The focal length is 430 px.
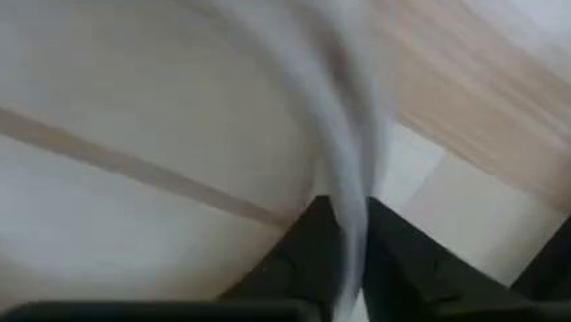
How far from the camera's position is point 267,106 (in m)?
0.12

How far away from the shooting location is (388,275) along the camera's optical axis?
76mm

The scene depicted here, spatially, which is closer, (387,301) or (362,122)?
(387,301)

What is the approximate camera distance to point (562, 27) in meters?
0.12

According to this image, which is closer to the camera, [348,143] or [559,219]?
[348,143]

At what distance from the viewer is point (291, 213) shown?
137 millimetres

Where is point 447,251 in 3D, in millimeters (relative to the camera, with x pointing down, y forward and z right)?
(16, 75, 28)

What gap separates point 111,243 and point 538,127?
0.15 meters

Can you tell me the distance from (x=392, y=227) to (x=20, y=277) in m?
0.12

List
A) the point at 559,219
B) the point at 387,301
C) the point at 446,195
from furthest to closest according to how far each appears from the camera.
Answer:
the point at 559,219, the point at 446,195, the point at 387,301

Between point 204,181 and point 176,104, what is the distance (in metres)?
0.03

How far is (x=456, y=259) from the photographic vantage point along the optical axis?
7.2cm

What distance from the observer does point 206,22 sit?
11.0cm

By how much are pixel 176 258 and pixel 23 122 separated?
62 millimetres

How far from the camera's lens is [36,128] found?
0.12 metres

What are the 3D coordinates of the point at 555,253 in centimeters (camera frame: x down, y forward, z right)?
(3.9, 17.8, 11.4)

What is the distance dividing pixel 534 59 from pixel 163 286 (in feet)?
0.46

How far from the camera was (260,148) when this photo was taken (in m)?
0.12

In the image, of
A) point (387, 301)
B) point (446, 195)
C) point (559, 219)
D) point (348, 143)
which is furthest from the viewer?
point (559, 219)

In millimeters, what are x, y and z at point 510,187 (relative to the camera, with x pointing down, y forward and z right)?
(10, 157, 84)

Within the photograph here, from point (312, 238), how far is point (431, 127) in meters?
0.07

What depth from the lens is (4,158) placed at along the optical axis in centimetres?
11.8

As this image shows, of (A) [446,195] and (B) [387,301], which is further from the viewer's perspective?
(A) [446,195]
